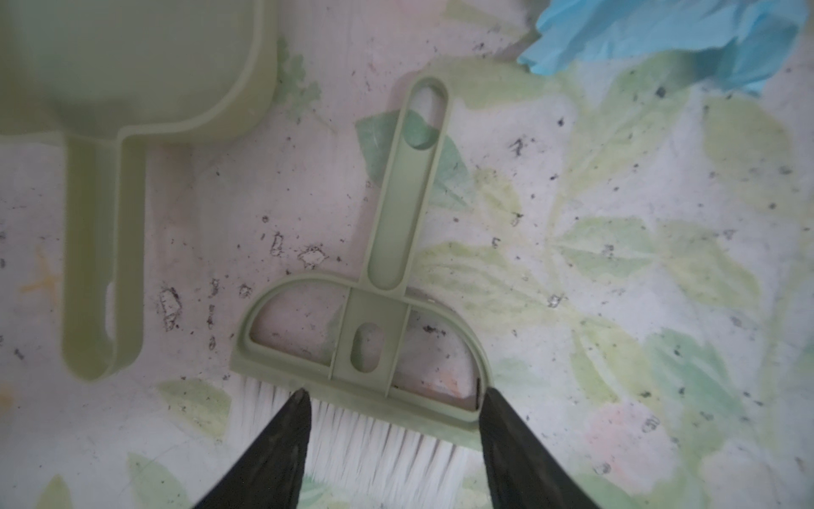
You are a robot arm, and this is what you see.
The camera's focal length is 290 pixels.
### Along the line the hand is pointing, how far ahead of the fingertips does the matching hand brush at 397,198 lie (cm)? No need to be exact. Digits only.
5

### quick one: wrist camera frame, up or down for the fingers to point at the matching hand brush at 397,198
up

